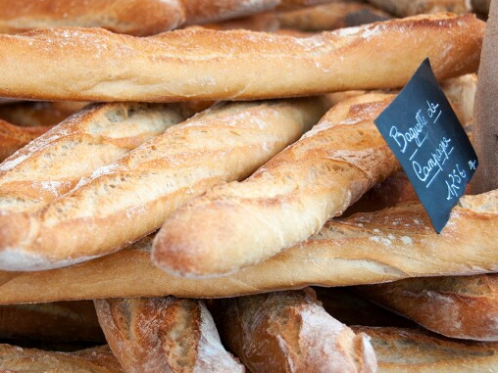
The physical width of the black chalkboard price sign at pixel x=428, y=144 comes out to 62 mm.
